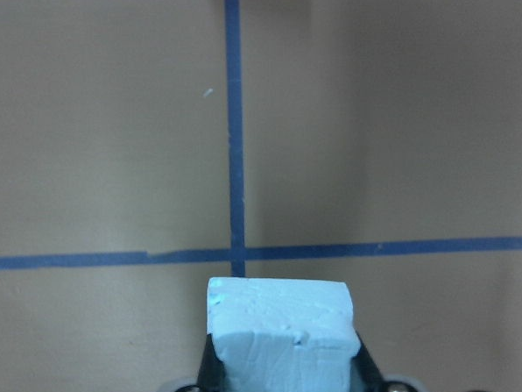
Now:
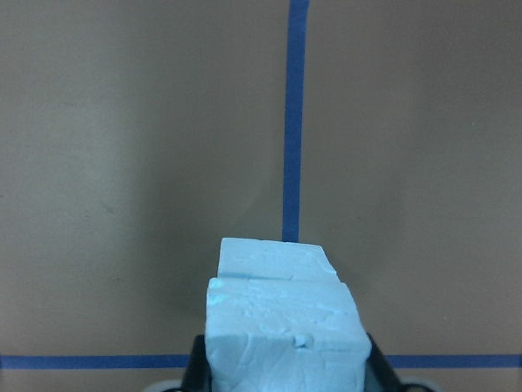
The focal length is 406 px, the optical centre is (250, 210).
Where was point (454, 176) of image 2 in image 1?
out of view
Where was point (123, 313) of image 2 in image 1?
out of view
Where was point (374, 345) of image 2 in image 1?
on the gripper
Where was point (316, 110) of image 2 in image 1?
out of view
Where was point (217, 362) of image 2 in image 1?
moved
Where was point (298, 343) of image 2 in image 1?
moved
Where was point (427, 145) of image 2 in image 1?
out of view
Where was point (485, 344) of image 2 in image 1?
out of view
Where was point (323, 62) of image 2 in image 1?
out of view
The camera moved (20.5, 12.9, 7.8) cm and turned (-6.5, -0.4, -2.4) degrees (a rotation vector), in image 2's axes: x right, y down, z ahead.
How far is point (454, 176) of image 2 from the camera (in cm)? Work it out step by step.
Same point in image 1: out of view, so can't triangulate
Estimated depth ≈ 24.1 cm
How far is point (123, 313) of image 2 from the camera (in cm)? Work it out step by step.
Same point in image 1: out of view, so can't triangulate
Estimated depth ≈ 26.0 cm
